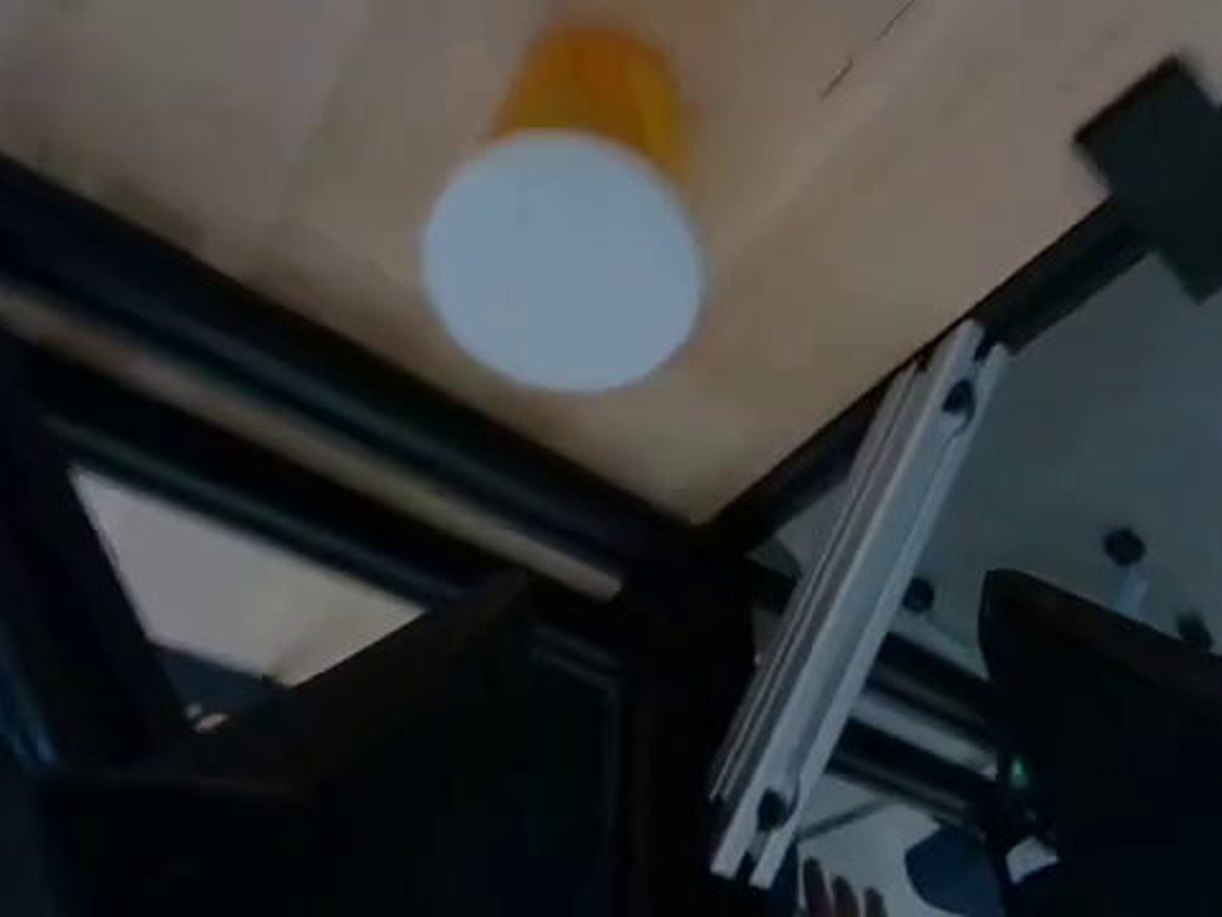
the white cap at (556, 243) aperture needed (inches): 1.7
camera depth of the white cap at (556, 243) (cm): 12.8
